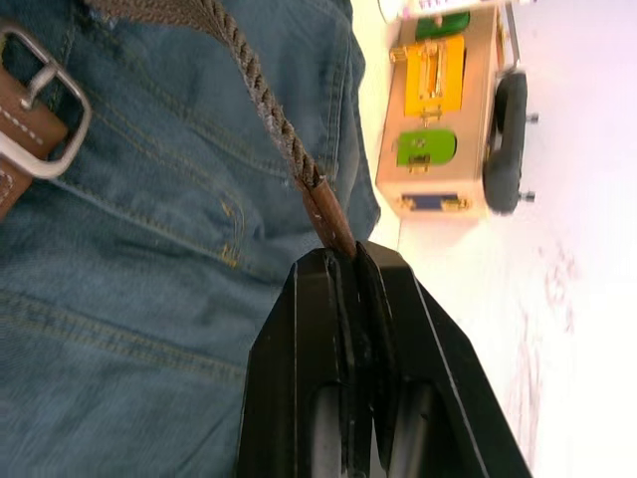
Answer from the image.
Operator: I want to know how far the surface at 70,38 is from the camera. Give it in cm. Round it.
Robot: 16cm
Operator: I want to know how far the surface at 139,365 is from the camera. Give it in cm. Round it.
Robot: 20cm
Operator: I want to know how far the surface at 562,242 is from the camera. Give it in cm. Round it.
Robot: 56cm
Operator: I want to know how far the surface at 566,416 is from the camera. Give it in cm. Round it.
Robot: 49cm
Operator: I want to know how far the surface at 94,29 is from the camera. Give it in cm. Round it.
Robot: 17cm
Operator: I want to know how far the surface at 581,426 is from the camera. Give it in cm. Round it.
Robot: 48cm
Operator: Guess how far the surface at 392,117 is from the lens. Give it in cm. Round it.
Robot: 53cm
